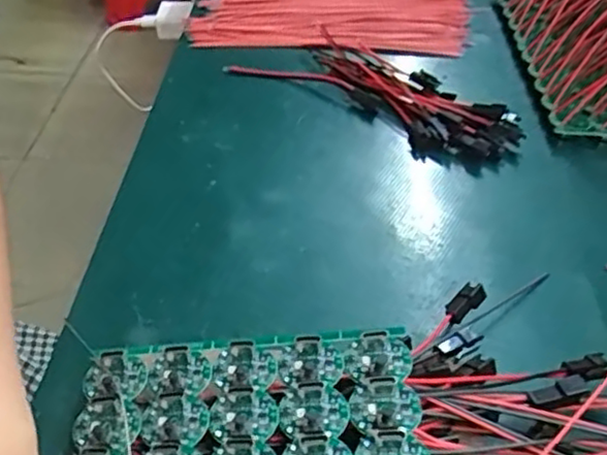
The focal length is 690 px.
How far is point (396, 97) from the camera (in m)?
0.40
